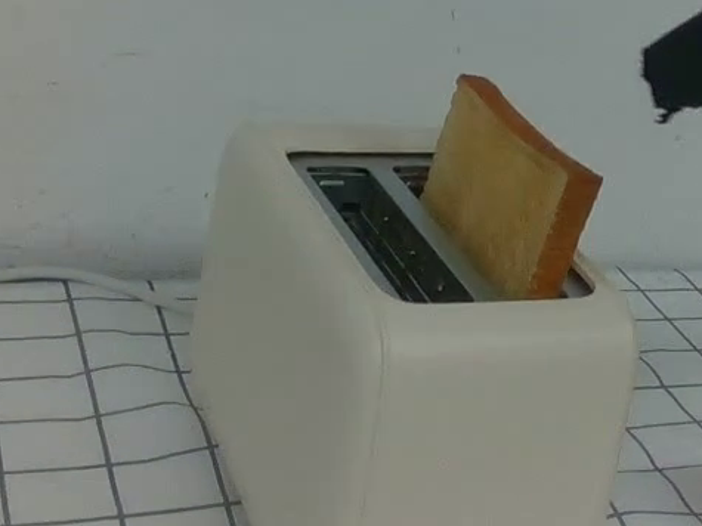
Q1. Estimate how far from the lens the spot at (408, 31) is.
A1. 84.0 cm

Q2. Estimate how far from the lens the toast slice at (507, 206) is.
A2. 54.7 cm

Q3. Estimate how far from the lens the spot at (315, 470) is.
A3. 52.2 cm

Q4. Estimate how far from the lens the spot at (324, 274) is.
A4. 52.6 cm

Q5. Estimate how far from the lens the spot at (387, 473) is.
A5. 50.2 cm

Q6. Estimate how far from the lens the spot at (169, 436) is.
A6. 69.2 cm

